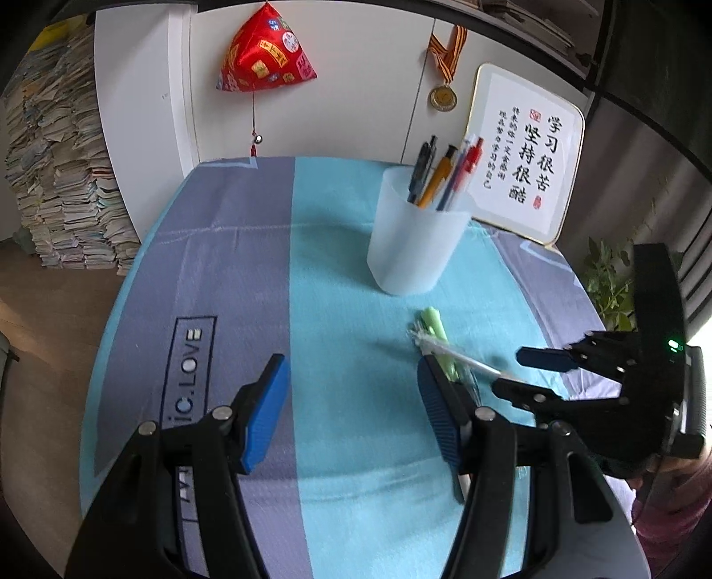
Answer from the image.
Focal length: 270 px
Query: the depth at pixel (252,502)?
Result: 12.2 cm, roughly.
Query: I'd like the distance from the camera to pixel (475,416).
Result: About 7.4 cm.
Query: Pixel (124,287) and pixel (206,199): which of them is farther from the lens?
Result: My answer is pixel (206,199).
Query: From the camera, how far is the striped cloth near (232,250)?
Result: Estimated at 25.1 cm.
